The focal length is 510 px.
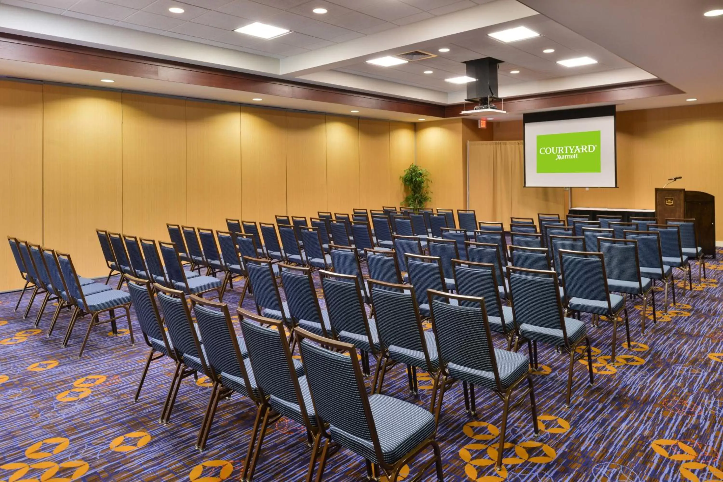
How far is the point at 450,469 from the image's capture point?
2922 mm

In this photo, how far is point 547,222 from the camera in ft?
27.0

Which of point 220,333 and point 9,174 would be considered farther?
point 9,174

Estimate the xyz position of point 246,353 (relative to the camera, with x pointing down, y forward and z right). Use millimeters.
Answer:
(758, 3414, -774)

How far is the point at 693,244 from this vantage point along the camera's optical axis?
7535 millimetres

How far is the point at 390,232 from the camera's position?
28.4 feet

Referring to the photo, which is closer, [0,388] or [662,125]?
[0,388]

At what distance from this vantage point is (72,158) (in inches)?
344

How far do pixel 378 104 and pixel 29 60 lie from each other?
7543 mm

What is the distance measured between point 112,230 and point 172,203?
1312mm

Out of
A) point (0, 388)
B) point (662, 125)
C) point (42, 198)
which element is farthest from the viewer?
point (662, 125)

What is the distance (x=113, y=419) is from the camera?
3615 mm

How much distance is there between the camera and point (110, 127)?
915 cm

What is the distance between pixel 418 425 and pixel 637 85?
11441 mm

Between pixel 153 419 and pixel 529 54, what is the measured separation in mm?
8772

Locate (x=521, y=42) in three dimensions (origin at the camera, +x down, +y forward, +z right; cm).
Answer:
(-332, 844, 267)

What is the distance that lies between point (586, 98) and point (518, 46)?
424 cm

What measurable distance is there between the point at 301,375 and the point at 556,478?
1.57 m

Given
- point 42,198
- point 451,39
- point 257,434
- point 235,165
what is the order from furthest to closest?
point 235,165
point 42,198
point 451,39
point 257,434

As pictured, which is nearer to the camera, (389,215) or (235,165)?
(389,215)

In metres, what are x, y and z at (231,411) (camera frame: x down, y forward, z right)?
(1.25, 3.70, -0.95)

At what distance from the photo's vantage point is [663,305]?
21.6ft

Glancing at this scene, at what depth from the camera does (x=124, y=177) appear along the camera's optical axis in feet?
30.9
